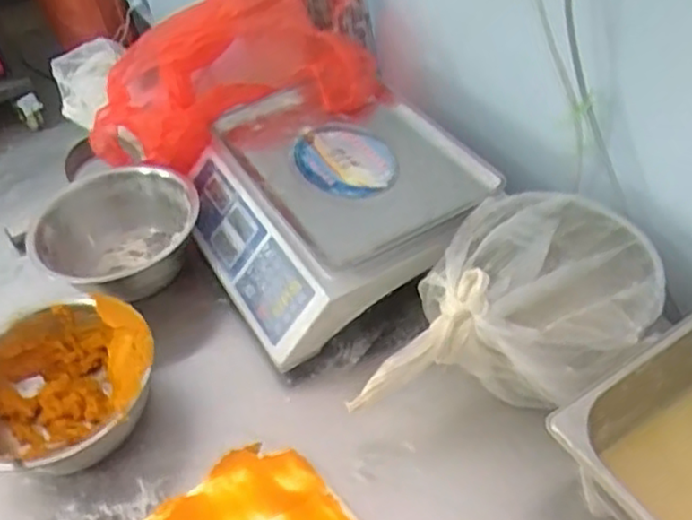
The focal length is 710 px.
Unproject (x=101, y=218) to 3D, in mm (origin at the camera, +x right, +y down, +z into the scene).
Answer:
(-321, -55, 932)

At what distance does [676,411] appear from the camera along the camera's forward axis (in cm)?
67.9

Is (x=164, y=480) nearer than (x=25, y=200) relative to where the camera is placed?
Yes

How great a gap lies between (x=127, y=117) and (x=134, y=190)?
112 mm

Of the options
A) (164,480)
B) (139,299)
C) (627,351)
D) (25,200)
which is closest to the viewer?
(627,351)

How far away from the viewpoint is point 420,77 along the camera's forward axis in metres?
1.089

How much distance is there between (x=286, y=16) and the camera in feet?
3.221

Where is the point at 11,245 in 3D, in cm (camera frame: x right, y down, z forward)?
(-46.6, -2.1, 98.7)

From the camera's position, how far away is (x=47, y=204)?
91.2 centimetres

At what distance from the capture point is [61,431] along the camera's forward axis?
75.4cm

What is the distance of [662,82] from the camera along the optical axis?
69.5 cm

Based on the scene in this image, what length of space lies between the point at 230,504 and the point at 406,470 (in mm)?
172

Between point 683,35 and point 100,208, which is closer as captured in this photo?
point 683,35

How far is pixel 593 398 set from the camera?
23.74 inches

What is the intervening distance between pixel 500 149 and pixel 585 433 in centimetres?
63.2

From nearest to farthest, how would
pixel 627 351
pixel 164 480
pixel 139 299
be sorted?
pixel 627 351 → pixel 164 480 → pixel 139 299

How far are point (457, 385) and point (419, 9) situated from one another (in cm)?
57.1

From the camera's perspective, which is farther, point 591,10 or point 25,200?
point 25,200

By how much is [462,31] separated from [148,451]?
2.447 ft

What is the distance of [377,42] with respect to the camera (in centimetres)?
103.6

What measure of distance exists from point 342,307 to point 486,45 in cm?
55.9

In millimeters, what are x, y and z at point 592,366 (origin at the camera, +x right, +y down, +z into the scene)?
(221, 96, 638)

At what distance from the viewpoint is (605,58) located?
2.276ft
